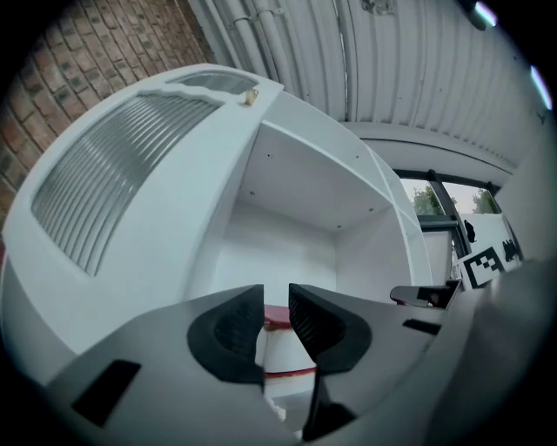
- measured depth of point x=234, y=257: 34.0 cm.
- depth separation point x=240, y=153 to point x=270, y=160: 13.8 cm.
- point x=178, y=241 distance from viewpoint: 7.1 cm.
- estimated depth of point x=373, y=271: 32.0 cm.
